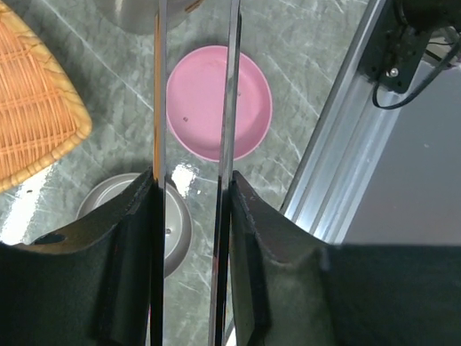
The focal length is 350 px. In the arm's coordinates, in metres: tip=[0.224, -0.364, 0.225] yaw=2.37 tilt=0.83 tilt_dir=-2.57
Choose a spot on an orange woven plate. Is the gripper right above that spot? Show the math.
Orange woven plate: pixel (6, 88)
Spot straight below the gripper: (153, 135)
Gap right in the picture ≈ -0.132 m
Gap up in the picture ≈ 0.044 m
Picture right, in the arm's axes = (cos(yaw), sin(yaw)) = (cos(2.37), sin(2.37)) = (-0.717, 0.697)
Picture up, in the arm's axes = (-sin(yaw), cos(yaw)) = (-0.697, -0.717)
Move = gap right × picture right + gap up × picture up = -0.132 × (-0.717, 0.697) + 0.044 × (-0.697, -0.717) = (0.064, -0.124) m
Target = tip + move = (0.224, -0.364) + (0.064, -0.124) = (0.288, -0.488) m
Length of the move = √(0.064² + (-0.124)²) = 0.140 m
Lined up (within 0.02 m)? 0.140 ≥ 0.02, so no
